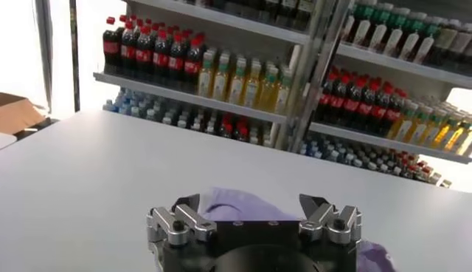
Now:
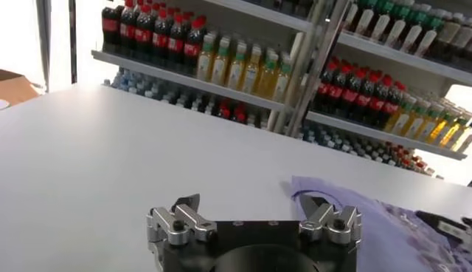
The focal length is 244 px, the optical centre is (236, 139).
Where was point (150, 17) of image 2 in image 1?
[150, 37]
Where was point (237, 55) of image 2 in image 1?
[237, 71]
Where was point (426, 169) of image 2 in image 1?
[432, 174]
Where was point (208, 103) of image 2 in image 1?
[210, 119]
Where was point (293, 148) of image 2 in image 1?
[299, 166]
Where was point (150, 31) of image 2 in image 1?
[151, 51]
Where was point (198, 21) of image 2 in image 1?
[197, 39]
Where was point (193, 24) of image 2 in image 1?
[192, 42]
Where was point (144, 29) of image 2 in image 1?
[145, 49]
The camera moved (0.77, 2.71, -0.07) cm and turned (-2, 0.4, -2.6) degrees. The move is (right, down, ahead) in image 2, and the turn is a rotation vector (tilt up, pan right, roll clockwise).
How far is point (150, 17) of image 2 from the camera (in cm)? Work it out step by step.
Same point in image 1: (150, 37)
Lens distortion: small
With the camera's turn undone = (150, 37) rotated by (2, -0.4, 2.6) degrees = (152, 23)
Shift in y = 23 − 17 = 6 px, too small to triangulate
Estimated depth ≈ 101.6 cm
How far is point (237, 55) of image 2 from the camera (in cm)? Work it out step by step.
Same point in image 1: (237, 71)
Lens distortion: small
With the camera's turn undone = (237, 71) rotated by (2, -0.4, 2.6) degrees = (239, 62)
Shift in y = 62 − 55 = 7 px, too small to triangulate
Estimated depth ≈ 107.1 cm
